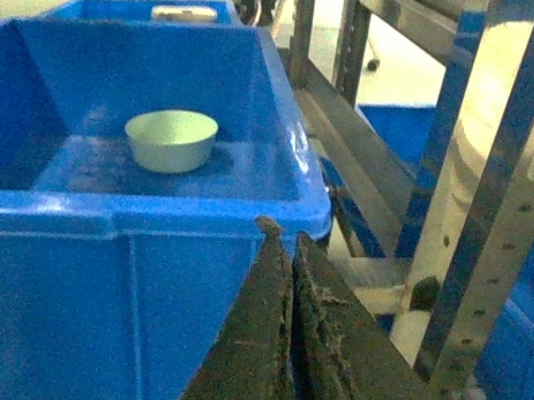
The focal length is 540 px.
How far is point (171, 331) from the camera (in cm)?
32.4
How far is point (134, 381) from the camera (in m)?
0.340
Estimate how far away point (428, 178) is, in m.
0.469
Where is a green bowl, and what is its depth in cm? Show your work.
Position in the image: (165, 154)
Endpoints: (130, 141), (213, 141)
Size in the image = 213 − 130 = 83 px
Actual size ≈ 10.3 cm
Distance = focal length × actual size ÷ size in the image = 540 × 10.3 ÷ 83 = 67.0 cm
